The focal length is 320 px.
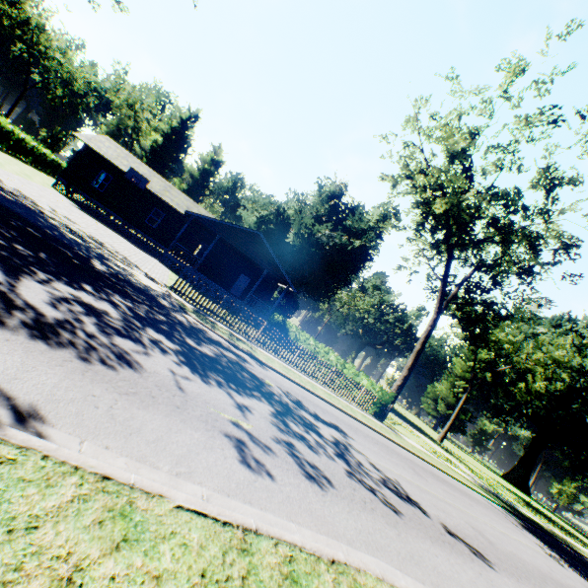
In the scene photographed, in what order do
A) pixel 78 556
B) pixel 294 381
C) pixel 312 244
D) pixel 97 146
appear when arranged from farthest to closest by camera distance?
pixel 312 244 > pixel 97 146 > pixel 294 381 > pixel 78 556

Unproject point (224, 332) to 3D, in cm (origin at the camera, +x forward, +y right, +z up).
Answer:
(1290, -287, -157)

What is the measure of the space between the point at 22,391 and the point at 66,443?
0.76 metres

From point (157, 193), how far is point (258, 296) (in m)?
13.5

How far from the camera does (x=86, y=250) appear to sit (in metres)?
10.8

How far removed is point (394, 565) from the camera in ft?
15.1

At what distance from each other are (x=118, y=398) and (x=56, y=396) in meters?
0.80

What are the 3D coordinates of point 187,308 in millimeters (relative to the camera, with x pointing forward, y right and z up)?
(12742, -4332, -561)

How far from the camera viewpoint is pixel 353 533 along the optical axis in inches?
186

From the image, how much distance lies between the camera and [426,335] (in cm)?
2274

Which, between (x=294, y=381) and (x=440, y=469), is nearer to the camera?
(x=294, y=381)

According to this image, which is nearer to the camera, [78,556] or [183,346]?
[78,556]

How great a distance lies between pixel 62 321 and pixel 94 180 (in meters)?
26.8

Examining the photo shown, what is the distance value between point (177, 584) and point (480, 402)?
88.1 meters

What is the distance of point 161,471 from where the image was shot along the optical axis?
332cm

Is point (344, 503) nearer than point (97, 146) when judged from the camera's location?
Yes

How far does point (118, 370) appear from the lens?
4655mm

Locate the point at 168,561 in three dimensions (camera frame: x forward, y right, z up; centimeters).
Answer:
(232, -92, -195)

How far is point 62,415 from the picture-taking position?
312 cm

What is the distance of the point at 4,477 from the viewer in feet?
6.87

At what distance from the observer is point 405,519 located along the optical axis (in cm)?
670

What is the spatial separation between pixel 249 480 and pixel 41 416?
257 centimetres

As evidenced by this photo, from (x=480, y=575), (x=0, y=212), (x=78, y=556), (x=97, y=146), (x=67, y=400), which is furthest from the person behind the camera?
(x=97, y=146)
